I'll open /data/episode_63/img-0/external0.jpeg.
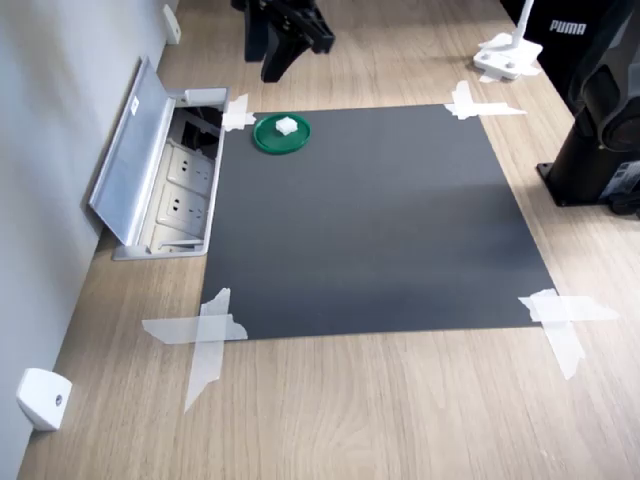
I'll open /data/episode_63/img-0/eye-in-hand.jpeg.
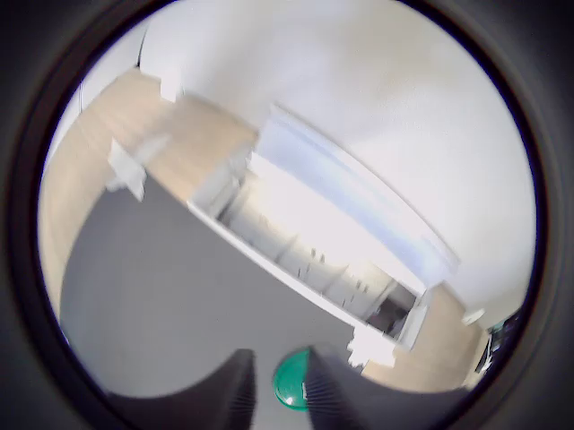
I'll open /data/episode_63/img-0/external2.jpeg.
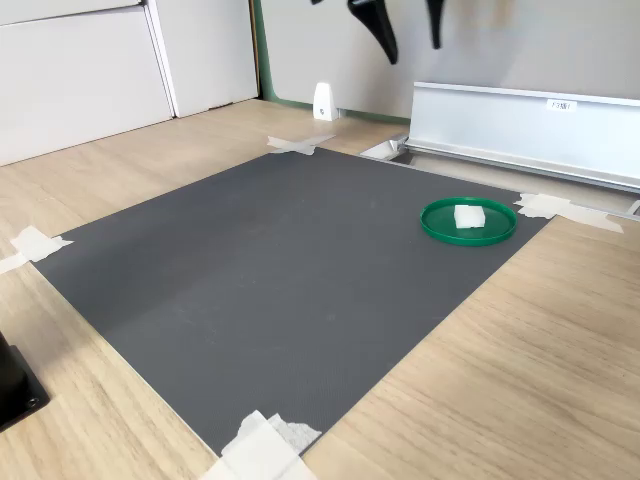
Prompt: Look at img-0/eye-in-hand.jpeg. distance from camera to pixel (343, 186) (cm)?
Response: 27.0 cm

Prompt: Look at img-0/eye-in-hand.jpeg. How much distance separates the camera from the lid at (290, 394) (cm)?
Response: 20.7 cm

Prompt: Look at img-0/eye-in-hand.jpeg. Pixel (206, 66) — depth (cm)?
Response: 23.6 cm

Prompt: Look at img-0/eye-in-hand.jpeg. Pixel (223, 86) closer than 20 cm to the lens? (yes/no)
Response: no

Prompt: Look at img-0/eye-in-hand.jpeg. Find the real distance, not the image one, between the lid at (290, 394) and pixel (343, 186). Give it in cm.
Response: 24.3 cm

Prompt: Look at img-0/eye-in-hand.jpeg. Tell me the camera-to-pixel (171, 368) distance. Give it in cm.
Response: 18.1 cm

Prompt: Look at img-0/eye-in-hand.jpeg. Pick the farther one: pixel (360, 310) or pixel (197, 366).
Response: pixel (360, 310)

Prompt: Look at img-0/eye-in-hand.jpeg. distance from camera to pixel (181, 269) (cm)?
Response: 23.1 cm

